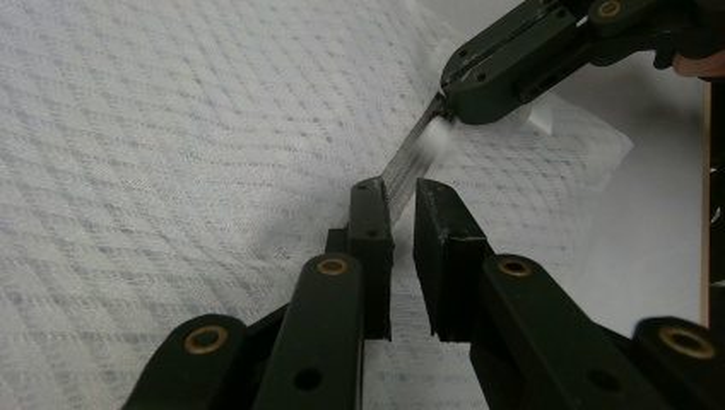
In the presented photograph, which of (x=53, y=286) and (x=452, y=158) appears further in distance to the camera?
(x=452, y=158)

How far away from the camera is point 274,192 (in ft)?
0.338

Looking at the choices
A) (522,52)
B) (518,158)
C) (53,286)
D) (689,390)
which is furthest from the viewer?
(518,158)

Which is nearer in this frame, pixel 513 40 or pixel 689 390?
pixel 689 390

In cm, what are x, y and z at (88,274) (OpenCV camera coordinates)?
(-6.1, 1.5, 8.2)

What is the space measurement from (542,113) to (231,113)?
0.364 feet

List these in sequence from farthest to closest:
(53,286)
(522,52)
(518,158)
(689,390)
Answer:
(518,158) → (522,52) → (53,286) → (689,390)

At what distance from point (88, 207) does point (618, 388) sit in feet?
0.342

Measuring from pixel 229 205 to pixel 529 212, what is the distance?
10.1 centimetres

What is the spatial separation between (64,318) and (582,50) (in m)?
0.143

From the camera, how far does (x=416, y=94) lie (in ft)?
0.438

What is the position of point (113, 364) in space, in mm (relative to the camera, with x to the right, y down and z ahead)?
(-53, 34, 78)

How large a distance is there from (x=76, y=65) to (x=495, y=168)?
130 millimetres

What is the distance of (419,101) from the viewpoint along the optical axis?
133 millimetres

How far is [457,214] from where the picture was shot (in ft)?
0.242

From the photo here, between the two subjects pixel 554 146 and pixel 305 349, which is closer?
pixel 305 349

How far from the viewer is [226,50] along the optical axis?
0.371ft

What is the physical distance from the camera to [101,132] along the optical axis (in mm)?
93

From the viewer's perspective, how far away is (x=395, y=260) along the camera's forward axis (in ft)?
0.337

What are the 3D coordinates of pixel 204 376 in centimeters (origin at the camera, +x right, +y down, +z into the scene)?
(-1.9, 2.1, 4.5)

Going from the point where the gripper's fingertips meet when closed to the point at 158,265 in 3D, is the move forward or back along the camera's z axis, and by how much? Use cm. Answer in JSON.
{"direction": "back", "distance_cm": 2.5}

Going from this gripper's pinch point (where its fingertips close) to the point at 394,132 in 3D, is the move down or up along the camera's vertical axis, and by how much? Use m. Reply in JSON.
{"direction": "up", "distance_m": 0.025}

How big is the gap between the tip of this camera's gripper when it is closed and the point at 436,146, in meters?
0.026

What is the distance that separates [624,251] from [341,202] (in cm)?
11.9

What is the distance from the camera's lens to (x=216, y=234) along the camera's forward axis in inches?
3.70

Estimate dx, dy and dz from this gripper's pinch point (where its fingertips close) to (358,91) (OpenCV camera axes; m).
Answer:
(-0.011, -0.040, 0.013)

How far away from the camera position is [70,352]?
2.99 inches
